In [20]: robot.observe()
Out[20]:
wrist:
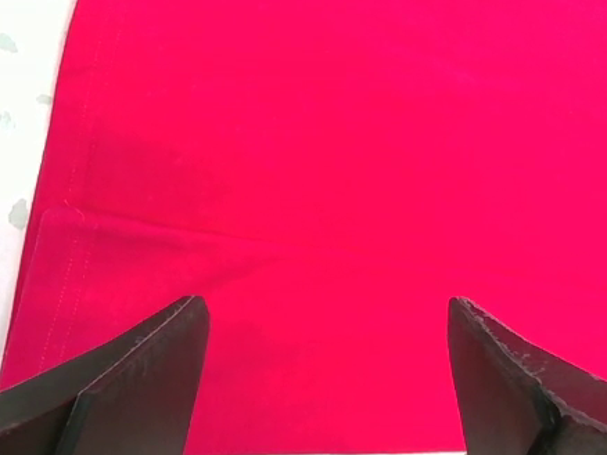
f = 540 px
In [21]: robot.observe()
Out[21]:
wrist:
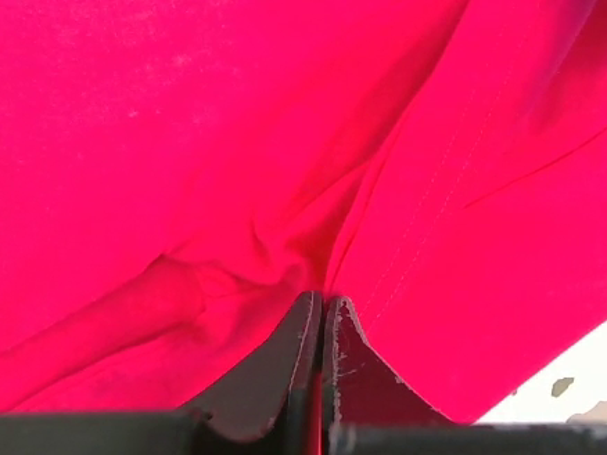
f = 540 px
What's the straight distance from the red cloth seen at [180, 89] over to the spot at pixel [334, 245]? about 0.072 metres
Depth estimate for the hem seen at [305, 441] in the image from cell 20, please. about 0.293 metres
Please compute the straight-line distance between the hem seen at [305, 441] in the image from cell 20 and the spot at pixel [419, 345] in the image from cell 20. about 0.084 metres
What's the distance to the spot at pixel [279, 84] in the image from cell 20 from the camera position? about 0.295 metres
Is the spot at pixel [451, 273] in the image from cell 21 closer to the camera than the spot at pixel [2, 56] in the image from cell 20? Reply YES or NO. YES
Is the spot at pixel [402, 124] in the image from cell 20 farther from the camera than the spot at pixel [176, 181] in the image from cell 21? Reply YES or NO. YES
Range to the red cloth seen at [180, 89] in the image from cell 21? about 0.178 metres
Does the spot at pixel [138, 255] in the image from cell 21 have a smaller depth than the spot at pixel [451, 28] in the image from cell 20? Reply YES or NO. YES
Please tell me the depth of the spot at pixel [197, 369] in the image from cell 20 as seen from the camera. about 0.143 metres
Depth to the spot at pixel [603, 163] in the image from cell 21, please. about 0.214 metres
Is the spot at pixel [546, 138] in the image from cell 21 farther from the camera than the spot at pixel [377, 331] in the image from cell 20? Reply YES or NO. NO
